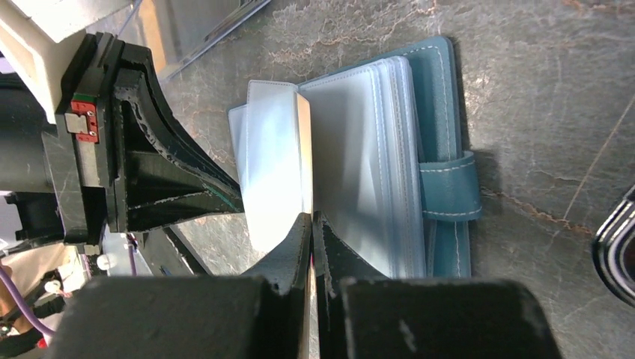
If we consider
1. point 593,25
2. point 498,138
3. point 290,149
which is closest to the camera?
point 593,25

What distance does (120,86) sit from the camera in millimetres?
139

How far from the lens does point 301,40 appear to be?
0.167m

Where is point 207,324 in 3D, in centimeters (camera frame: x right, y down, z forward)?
(-1.0, 1.4, 3.1)

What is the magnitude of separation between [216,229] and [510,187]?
0.251 meters

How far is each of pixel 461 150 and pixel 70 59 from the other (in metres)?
0.163

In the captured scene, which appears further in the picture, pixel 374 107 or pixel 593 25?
pixel 374 107

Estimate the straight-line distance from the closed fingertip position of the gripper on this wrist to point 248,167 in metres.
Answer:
0.070

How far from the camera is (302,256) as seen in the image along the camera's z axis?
9.2cm

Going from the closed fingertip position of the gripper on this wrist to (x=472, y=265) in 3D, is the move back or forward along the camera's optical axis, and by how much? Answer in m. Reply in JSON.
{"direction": "back", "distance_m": 0.024}

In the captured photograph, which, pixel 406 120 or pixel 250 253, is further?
pixel 250 253

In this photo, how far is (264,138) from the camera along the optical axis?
7.16 inches

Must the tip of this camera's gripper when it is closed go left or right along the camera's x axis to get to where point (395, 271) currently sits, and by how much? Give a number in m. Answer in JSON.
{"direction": "right", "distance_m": 0.035}

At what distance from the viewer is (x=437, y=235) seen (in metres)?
0.128

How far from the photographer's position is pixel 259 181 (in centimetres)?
19.7

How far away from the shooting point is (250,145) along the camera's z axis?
19.4 cm

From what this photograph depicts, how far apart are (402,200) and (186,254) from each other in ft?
1.084

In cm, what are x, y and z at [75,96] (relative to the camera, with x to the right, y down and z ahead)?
(-9.4, -3.3, 12.5)

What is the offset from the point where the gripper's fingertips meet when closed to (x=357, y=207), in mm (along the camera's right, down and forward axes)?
(20, -5, -2)

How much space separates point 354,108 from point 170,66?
0.234 m

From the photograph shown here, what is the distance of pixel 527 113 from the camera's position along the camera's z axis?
10.1 cm

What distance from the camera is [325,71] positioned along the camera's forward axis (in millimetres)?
160

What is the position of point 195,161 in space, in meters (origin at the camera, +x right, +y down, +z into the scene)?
(-0.072, -0.012, 0.193)

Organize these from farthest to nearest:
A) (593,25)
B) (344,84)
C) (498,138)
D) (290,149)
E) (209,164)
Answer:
(209,164) → (290,149) → (344,84) → (498,138) → (593,25)

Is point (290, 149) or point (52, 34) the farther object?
point (290, 149)

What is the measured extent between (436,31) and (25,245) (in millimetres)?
526

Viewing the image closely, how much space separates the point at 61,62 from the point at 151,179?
79 mm
